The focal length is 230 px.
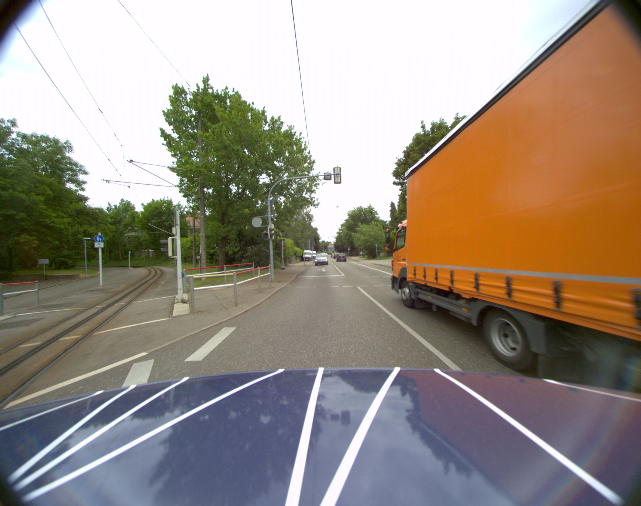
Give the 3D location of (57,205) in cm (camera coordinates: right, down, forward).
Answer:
(-2380, -450, 2026)

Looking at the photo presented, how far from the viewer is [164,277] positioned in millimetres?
19338

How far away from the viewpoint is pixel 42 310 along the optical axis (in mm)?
7923

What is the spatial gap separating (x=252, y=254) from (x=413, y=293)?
68.8ft

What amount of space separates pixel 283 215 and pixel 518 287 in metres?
18.1

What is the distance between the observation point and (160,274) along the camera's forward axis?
22999mm

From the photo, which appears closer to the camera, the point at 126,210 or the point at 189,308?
the point at 189,308

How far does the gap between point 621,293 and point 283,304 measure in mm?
6810

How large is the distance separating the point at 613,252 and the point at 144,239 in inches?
2326

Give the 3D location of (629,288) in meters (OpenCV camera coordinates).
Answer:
(2.21, 0.24, 1.62)

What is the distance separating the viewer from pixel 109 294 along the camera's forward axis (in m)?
11.5

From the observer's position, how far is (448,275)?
3912 mm

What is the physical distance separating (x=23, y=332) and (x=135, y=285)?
10.3 metres

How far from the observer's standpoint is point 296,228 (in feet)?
178

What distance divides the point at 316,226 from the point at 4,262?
156ft

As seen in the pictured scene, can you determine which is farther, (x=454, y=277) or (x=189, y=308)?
(x=189, y=308)

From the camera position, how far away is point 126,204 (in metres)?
58.7

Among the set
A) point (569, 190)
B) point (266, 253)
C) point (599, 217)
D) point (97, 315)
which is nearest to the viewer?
point (599, 217)

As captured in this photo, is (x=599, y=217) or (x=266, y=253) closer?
(x=599, y=217)

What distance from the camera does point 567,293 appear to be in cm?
196

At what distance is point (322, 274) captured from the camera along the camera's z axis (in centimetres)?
1836

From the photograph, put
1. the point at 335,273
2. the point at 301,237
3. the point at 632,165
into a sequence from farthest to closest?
the point at 301,237, the point at 335,273, the point at 632,165

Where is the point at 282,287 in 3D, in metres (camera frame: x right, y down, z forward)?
(-1.93, 1.56, 10.90)
